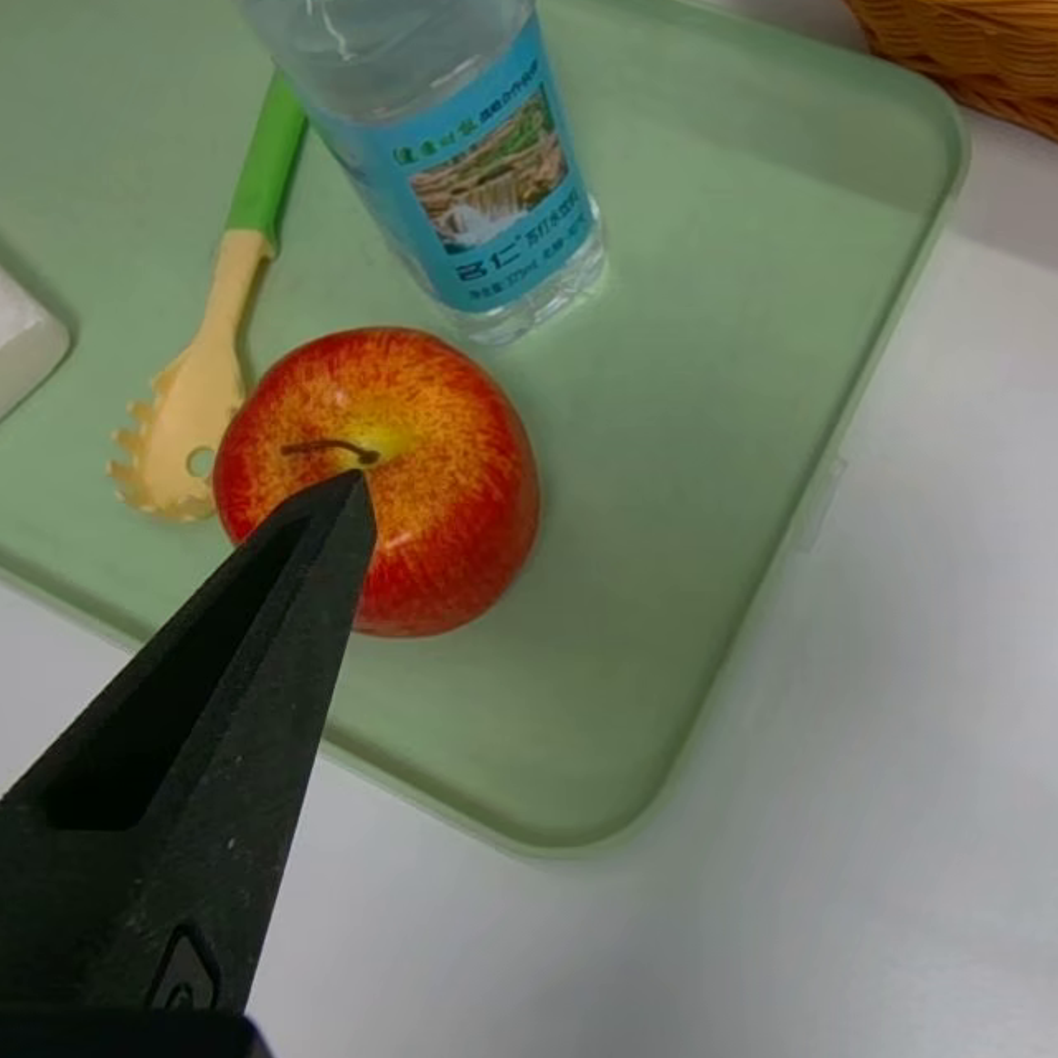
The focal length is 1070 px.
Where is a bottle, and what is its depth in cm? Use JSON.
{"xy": [396, 28], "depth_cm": 22.2}
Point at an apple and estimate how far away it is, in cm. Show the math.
Pixel: (375, 400)
Edges: (259, 384), (518, 570)
Span in the image = √((518 − 259)² + (570 − 384)²) = 319 px
Physical span ≈ 7.8 cm
Depth = focal length × physical span ÷ span in the image = 1070 × 7.8 ÷ 319 = 26.2 cm
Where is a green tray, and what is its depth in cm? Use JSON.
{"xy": [53, 86], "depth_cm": 38.5}
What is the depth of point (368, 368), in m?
0.260
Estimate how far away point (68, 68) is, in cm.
38.7
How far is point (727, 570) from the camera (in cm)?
30.8
